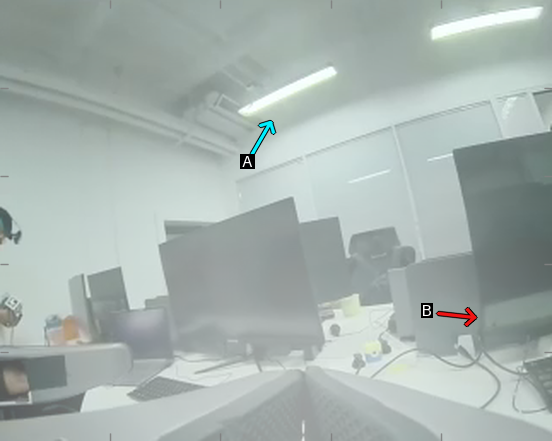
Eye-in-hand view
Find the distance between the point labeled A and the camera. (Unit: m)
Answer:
4.16
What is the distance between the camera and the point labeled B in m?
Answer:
0.50
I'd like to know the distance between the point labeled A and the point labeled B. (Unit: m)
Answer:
4.14
